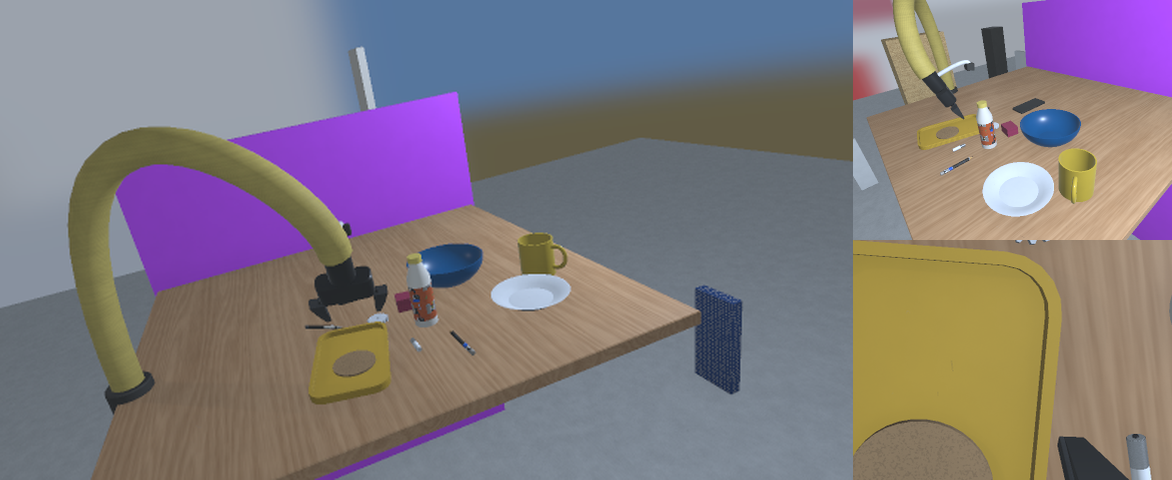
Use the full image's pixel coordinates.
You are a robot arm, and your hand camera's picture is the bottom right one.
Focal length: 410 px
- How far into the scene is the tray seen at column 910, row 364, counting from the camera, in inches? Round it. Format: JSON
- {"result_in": 9}
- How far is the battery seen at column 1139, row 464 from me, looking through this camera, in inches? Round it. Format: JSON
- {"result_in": 9}
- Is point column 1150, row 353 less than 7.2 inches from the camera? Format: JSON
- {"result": false}
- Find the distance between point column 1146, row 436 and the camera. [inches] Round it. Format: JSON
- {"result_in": 10}
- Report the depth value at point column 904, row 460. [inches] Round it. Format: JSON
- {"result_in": 9}
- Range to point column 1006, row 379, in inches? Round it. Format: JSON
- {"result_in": 9}
